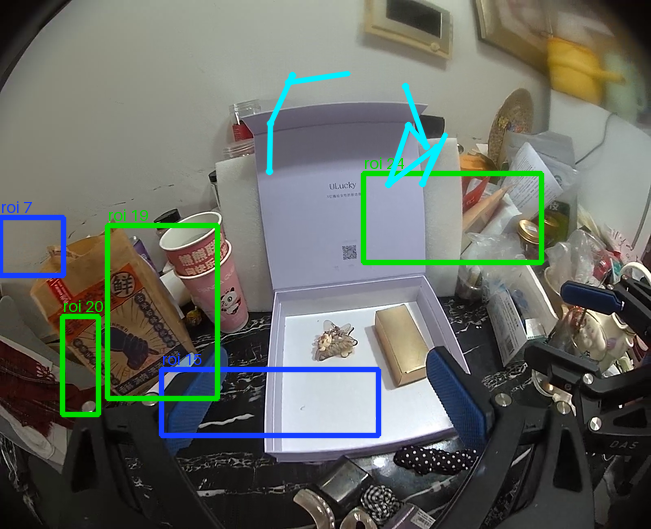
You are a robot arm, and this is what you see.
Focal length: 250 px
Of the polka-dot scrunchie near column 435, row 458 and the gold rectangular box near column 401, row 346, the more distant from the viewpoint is the gold rectangular box.
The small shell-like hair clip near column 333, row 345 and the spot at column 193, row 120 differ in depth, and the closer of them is the small shell-like hair clip near column 333, row 345.
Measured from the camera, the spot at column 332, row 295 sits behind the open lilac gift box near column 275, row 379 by 8.6 cm.
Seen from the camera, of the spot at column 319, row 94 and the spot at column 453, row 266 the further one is the spot at column 319, row 94.
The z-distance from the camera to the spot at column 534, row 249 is 33.4 cm.
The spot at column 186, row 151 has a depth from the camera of 40.3 cm.
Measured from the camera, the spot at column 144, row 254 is 37.5 cm away.
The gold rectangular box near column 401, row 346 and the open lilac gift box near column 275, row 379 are 15.7 cm apart.
